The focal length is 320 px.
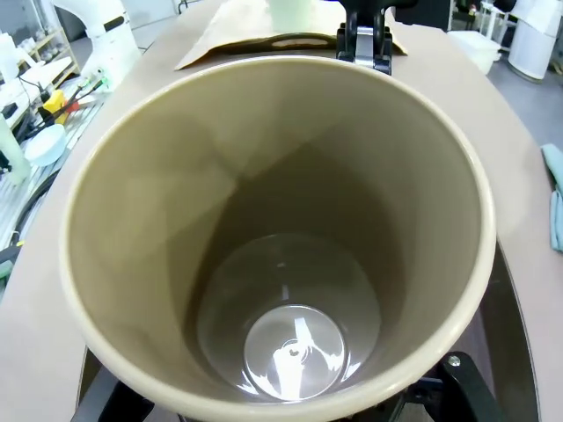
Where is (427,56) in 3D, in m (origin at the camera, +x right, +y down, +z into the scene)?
(0.221, -0.253, 0.421)

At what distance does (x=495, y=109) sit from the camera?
0.331 metres

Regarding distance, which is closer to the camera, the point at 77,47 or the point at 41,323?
the point at 41,323

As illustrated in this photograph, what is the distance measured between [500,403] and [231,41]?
0.527m

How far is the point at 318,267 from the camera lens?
17.0cm

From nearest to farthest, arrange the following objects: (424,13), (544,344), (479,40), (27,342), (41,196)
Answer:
(424,13) < (544,344) < (27,342) < (41,196) < (479,40)

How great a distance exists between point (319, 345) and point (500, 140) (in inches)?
11.90

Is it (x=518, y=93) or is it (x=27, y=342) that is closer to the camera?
(x=27, y=342)

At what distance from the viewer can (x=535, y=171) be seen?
263mm

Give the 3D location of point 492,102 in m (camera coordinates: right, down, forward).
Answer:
(0.272, -0.153, 0.340)

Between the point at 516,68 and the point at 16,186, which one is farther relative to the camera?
the point at 516,68

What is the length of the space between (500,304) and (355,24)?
0.196m

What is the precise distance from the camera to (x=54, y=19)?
3036 mm

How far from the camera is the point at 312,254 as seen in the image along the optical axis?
6.71 inches

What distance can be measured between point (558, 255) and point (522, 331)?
0.108 metres

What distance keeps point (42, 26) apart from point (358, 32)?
3.626 meters

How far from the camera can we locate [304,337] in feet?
0.529

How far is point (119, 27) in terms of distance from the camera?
24.31 inches

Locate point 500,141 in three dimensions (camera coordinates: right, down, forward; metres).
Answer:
(0.238, -0.085, 0.293)

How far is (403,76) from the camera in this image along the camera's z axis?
0.379 metres

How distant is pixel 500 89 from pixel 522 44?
672mm

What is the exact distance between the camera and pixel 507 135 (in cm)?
29.9

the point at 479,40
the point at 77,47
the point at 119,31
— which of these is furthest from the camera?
the point at 77,47
